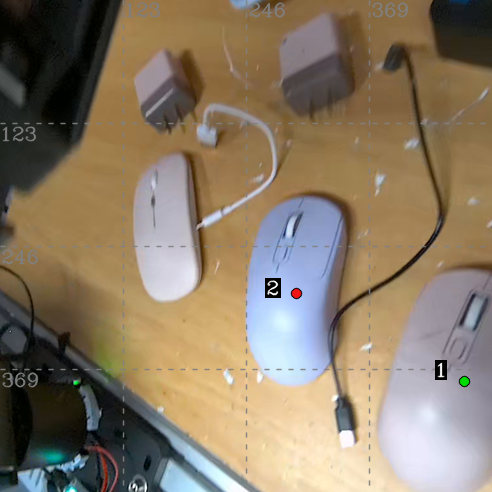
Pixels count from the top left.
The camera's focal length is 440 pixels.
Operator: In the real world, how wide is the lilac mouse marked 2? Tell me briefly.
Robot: roughly 5.5 cm
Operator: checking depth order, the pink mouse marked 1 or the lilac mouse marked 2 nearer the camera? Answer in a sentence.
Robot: It's the pink mouse.
